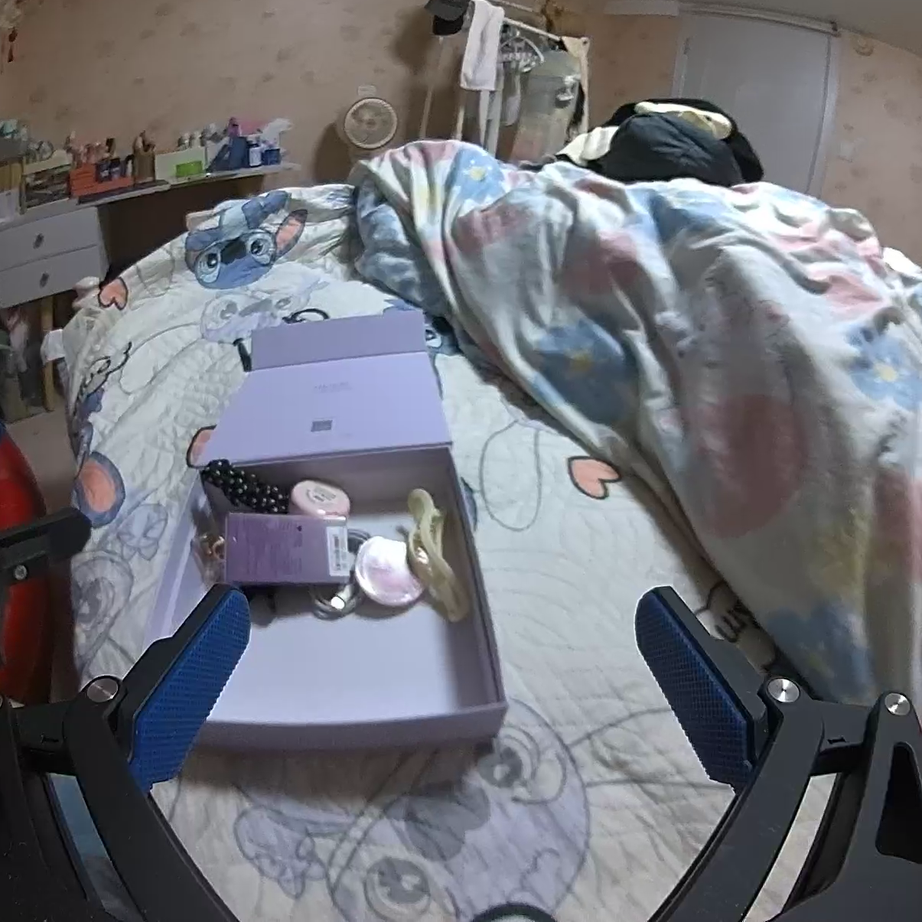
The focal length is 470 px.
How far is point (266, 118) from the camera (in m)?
1.450
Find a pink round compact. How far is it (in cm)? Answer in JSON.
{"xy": [386, 581], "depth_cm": 32.8}
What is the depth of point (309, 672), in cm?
28.6
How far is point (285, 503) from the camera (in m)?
0.374
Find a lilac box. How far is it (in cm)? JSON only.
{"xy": [340, 402], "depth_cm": 45.3}
